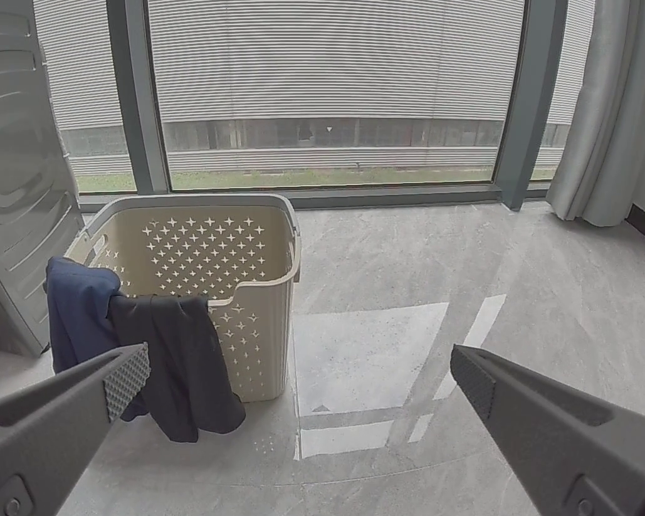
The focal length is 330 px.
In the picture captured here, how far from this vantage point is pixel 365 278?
0.975 m

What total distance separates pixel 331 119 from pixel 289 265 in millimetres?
754

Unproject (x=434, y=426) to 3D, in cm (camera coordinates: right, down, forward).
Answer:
(22.7, 34.6, 63.4)

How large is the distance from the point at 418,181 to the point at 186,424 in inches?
48.43

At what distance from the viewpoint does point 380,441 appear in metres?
0.609

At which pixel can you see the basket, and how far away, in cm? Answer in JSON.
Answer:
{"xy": [226, 267], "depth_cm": 71.0}

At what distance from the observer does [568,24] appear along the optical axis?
0.902m

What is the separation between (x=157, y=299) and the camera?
1.399ft

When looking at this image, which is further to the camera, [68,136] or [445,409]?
[68,136]

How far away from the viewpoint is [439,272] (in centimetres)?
100.7

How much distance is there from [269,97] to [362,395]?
0.963m

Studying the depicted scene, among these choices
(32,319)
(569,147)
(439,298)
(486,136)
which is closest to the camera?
(32,319)

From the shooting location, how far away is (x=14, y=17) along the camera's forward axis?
378 millimetres

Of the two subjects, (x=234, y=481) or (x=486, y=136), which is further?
(x=486, y=136)

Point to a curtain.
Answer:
(615, 80)

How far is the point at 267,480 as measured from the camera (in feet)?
1.764

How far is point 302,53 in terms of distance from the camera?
3.144ft

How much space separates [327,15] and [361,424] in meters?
1.154

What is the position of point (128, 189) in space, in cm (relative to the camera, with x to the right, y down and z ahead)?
(-79.6, -25.7, 117.4)
